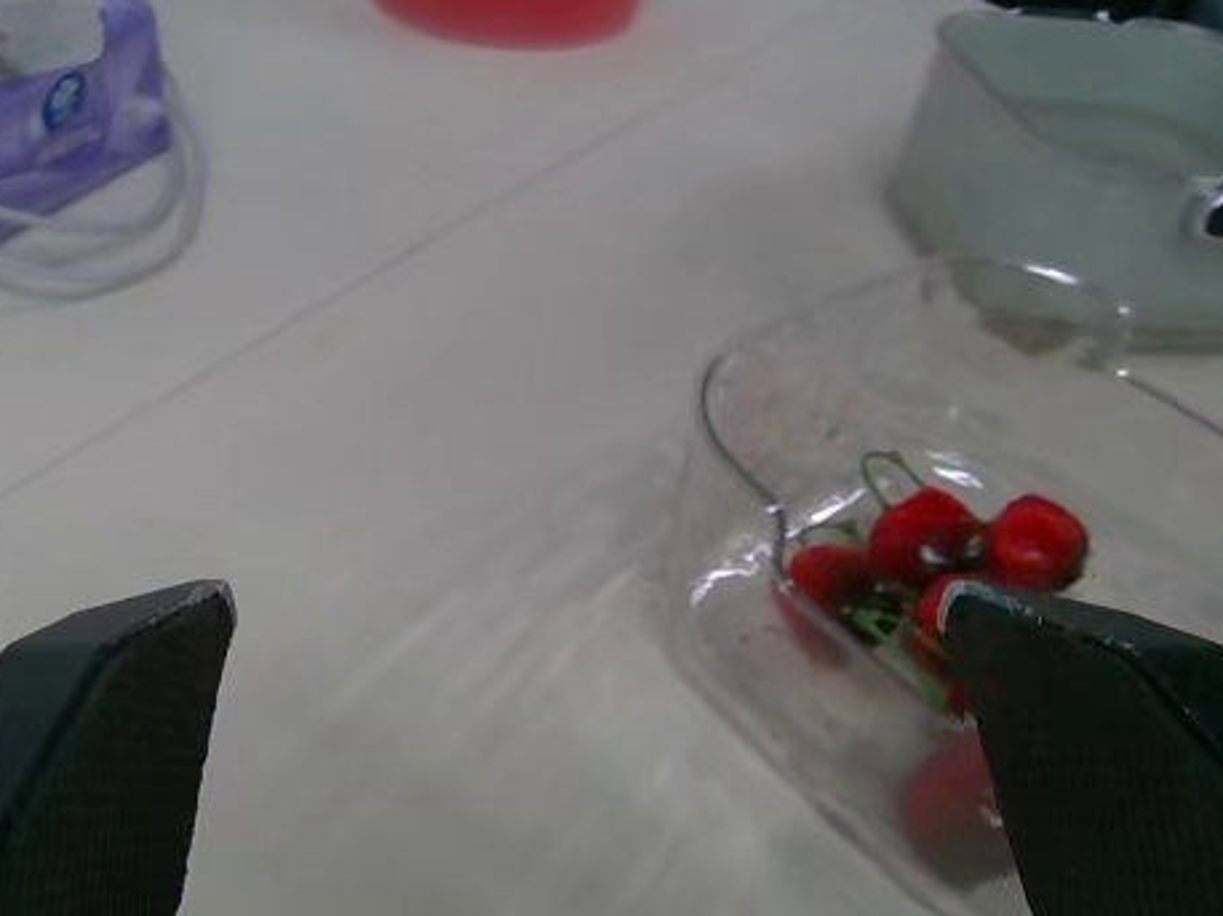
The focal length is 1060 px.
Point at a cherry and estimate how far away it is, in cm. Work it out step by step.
Position in the image: (1037, 532)
Edge pixels: (992, 543), (1088, 543)
Apparent size = 1088 − 992 = 96 px
True size ≈ 2.6 cm
Depth = focal length × true size / apparent size = 1060 × 2.6 / 96 = 28.7 cm
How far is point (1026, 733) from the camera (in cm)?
8.7
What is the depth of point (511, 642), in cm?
27.8
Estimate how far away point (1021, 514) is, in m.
0.301
